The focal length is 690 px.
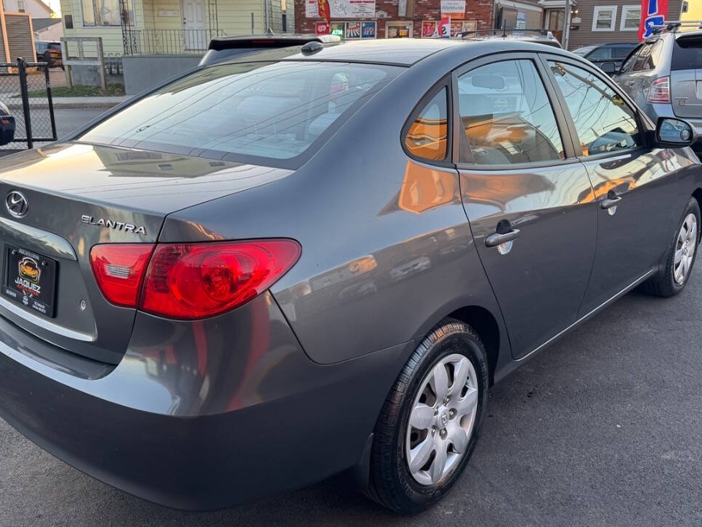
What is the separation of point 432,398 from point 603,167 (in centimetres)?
165

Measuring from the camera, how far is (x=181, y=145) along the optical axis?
251 cm

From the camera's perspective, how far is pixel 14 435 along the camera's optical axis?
301cm

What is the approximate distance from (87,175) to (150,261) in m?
0.57

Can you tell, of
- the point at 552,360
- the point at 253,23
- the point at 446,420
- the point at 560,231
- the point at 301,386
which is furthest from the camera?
the point at 253,23

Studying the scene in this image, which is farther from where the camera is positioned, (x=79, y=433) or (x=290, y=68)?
(x=290, y=68)

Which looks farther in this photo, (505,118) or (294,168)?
(505,118)

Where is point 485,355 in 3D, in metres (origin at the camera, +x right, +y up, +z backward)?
(0.53, -0.36, -2.74)

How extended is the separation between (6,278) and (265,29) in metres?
24.1

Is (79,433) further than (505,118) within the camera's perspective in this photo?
No

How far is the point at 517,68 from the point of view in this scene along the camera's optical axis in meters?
3.09

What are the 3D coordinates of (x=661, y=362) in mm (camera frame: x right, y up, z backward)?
(1730, -555, -3911)

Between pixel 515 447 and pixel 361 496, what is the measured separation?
790 mm

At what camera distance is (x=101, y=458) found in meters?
1.99

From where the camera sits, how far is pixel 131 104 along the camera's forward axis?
3.18 metres

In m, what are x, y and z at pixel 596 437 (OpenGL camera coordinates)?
(1.11, -0.79, -3.16)

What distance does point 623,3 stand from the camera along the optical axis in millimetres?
36149

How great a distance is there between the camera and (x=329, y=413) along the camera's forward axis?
2.07 meters

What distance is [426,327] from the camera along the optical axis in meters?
2.32

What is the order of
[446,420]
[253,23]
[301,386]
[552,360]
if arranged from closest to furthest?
[301,386]
[446,420]
[552,360]
[253,23]

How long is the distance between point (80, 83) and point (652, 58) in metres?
21.2

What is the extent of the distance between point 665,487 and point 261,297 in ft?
6.33

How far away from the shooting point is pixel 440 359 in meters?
2.45
